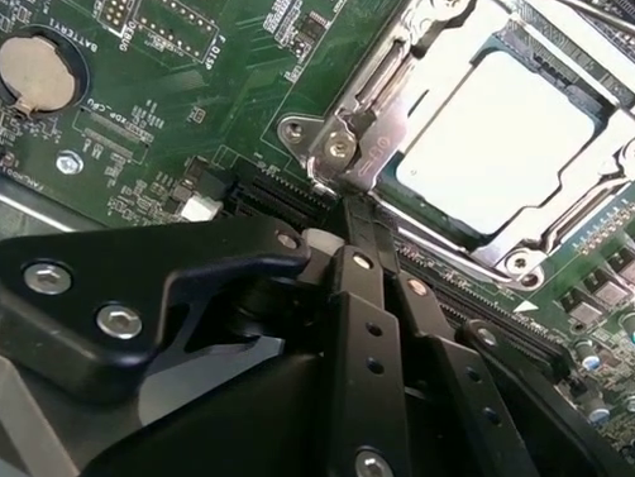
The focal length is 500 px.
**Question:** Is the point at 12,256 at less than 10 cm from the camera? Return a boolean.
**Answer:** true

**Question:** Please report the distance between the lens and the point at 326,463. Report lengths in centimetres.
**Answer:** about 6.1 cm

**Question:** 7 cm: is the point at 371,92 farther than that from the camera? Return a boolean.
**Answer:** true

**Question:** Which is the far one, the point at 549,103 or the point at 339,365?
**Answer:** the point at 549,103

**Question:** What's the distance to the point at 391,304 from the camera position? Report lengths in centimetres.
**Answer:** about 11.9 cm

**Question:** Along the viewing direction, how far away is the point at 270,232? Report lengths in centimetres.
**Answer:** about 11.1 cm

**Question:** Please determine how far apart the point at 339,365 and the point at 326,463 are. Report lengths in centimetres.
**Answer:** about 1.9 cm

